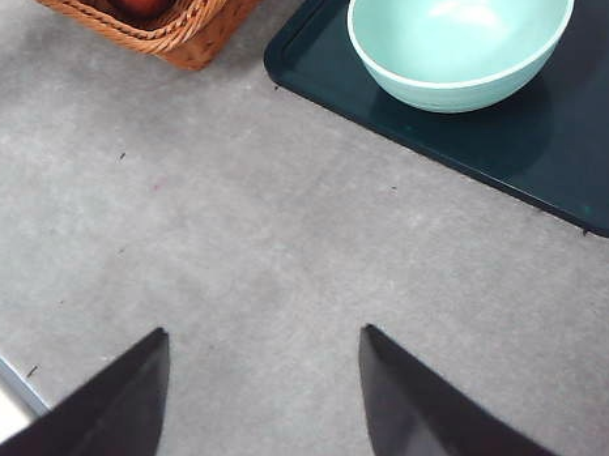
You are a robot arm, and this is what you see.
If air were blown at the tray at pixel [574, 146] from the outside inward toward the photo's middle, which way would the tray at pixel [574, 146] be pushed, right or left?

left

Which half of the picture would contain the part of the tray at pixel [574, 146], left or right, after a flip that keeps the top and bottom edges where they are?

left

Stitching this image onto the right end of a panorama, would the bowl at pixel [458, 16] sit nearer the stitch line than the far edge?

no

